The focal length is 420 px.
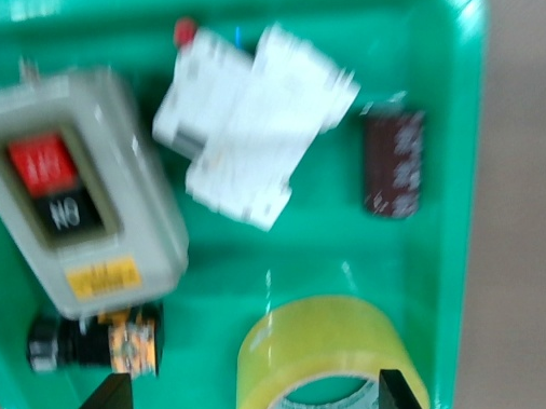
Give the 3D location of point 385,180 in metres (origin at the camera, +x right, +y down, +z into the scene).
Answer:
(0.054, -0.011, 0.199)

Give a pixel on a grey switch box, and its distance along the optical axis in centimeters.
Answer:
(70, 190), 16.5 centimeters

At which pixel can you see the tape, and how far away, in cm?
(328,391), 28.4 cm

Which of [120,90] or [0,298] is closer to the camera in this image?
[120,90]

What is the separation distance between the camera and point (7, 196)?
0.538 ft

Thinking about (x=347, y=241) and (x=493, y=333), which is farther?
(x=493, y=333)

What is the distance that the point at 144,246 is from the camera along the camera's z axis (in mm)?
178

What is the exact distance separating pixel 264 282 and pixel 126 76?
0.132m

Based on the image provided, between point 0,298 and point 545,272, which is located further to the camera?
point 545,272

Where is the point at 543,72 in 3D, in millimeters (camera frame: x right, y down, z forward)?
(136, -66, 208)

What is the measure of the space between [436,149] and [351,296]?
0.340ft

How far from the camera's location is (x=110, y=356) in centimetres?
22.5

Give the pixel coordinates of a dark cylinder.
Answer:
(393, 164)

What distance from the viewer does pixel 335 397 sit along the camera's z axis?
28.7 cm

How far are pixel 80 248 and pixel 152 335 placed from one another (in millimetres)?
75

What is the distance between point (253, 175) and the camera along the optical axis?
0.600ft

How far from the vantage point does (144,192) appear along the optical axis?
0.175 m

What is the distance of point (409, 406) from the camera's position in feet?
0.386

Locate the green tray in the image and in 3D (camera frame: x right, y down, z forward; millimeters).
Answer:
(367, 271), at (57, 40, 247)

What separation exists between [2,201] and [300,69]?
12.8 centimetres

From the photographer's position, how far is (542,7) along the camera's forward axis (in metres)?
0.197
